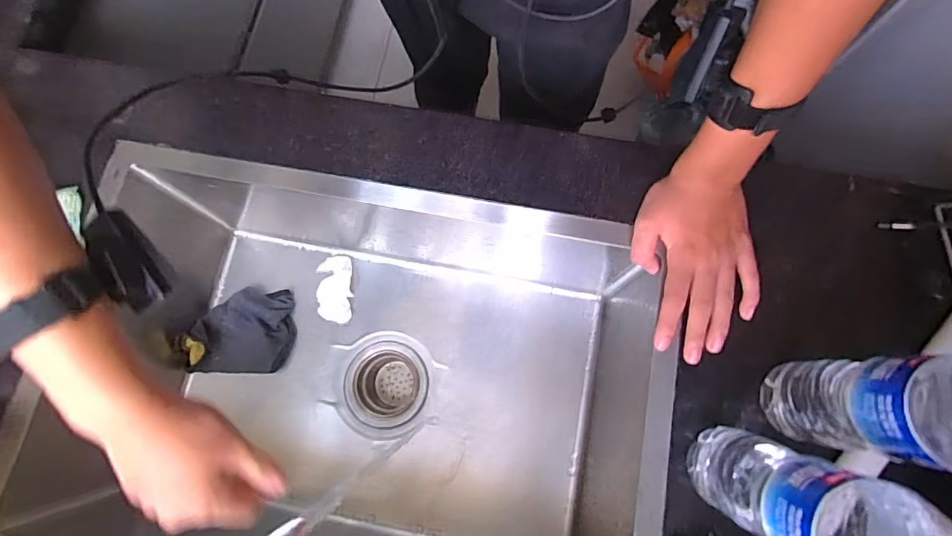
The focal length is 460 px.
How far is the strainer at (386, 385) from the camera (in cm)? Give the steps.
Edge pixels: (386, 340), (386, 430)
Actual span ≈ 12.4 cm
Span in the image = 430 - 340 = 90 px
Distance = focal length × actual span / span in the image = 460 × 12.4 / 90 = 63.4 cm
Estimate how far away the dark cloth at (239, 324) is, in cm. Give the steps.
Edge pixels: (184, 335), (297, 334)
Actual span ≈ 14.9 cm
Span in the image = √((297 - 184)² + (335 - 334)²) = 113 px
Distance = focal length × actual span / span in the image = 460 × 14.9 / 113 = 60.7 cm
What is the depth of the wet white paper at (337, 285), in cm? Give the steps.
Edge pixels: (336, 254), (336, 323)
Actual span ≈ 9.5 cm
Span in the image = 323 - 254 = 69 px
Distance = focal length × actual span / span in the image = 460 × 9.5 / 69 = 63.3 cm
